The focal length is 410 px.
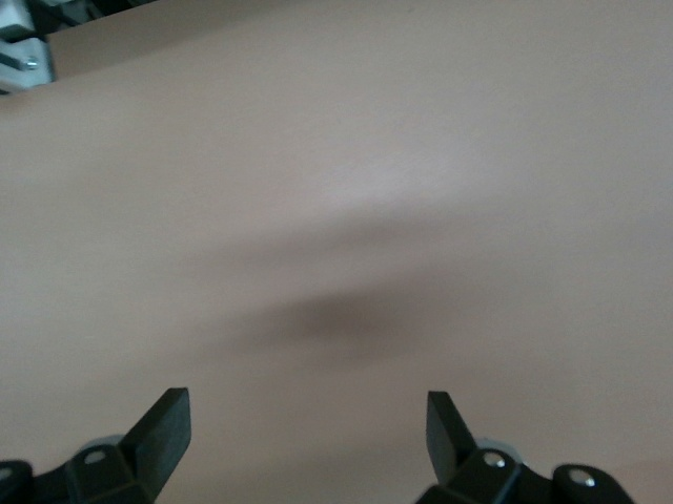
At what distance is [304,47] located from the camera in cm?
34.6

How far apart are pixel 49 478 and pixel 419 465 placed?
344 mm

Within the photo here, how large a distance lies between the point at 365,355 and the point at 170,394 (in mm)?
250

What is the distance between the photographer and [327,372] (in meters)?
0.376

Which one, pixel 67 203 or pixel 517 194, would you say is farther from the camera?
pixel 67 203

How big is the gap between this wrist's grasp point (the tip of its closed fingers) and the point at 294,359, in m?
0.219

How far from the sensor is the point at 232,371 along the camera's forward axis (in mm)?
382

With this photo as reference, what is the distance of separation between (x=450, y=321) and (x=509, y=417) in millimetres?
105

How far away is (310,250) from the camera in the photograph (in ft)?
1.198

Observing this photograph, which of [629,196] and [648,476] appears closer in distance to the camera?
[629,196]

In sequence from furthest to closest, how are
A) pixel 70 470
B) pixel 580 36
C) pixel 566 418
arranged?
pixel 566 418 → pixel 580 36 → pixel 70 470

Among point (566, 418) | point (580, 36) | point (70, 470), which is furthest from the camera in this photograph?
point (566, 418)

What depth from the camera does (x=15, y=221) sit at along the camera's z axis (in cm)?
37.9

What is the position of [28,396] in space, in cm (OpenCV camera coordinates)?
(-30.5, 14.1, 39.7)

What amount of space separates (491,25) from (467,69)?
0.040 meters

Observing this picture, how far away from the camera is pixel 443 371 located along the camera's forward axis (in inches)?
14.52

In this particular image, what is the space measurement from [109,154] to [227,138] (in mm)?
111

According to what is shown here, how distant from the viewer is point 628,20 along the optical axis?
327 millimetres

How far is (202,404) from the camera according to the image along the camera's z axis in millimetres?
388

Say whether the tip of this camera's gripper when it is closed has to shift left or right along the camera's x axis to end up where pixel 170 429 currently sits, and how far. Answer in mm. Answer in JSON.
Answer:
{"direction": "left", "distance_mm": 45}

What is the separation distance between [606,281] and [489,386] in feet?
0.450

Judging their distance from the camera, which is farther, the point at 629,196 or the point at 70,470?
the point at 629,196

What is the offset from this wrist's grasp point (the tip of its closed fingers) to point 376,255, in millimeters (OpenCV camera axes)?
(44, -58, 198)

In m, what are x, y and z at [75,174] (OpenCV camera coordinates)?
(-0.243, -0.073, 0.372)

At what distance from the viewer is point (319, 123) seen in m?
0.353

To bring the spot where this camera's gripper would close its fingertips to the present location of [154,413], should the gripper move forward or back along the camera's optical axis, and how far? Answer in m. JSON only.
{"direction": "back", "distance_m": 0.035}

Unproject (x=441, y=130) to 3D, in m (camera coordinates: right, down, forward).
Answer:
(0.087, -0.105, 0.346)
